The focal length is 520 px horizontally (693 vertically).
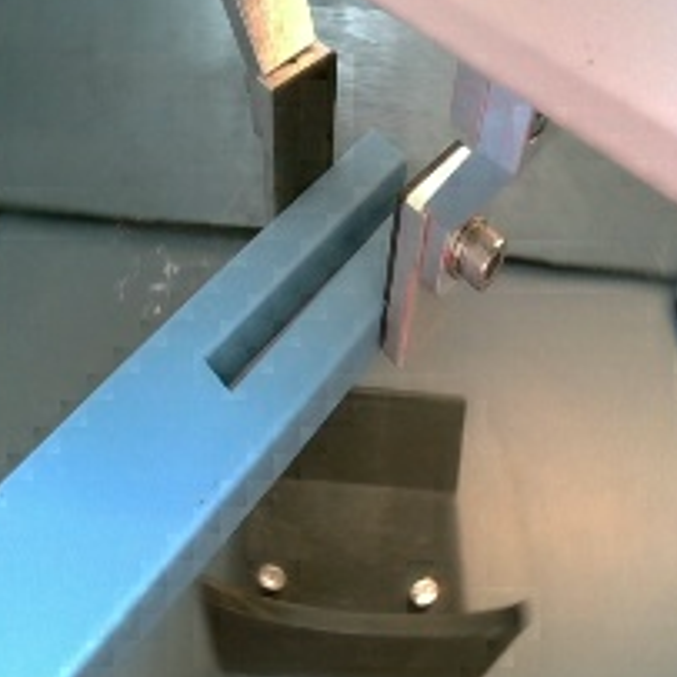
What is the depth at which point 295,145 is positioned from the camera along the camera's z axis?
14.8 cm

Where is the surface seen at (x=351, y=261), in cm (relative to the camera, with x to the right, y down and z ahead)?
(0.4, -1.6, 14.5)

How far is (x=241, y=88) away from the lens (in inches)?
14.61

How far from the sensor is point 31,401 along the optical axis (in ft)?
0.991

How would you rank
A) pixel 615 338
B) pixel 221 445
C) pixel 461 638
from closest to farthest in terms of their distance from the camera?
pixel 221 445 → pixel 461 638 → pixel 615 338

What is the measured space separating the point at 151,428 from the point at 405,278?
0.209ft

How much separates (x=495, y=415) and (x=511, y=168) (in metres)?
0.228

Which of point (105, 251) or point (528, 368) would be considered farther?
point (105, 251)

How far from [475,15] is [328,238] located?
8.3 cm

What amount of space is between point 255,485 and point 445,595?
0.170m

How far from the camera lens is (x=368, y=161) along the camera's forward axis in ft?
0.538

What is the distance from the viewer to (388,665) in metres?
0.222

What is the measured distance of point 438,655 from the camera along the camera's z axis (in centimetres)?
21.0

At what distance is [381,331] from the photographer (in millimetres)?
140

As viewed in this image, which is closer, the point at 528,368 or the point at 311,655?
the point at 311,655

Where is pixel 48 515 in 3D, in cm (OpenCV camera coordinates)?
(-6.1, 2.8, 10.5)

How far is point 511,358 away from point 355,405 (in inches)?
4.96

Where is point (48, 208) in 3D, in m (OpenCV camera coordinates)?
(-0.212, -0.071, 0.375)

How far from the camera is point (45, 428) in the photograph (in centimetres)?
29.4

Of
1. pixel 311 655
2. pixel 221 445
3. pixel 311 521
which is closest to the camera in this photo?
pixel 221 445

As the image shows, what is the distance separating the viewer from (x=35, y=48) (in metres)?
0.362

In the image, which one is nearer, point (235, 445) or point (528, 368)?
point (235, 445)

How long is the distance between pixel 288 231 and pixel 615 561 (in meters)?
0.240
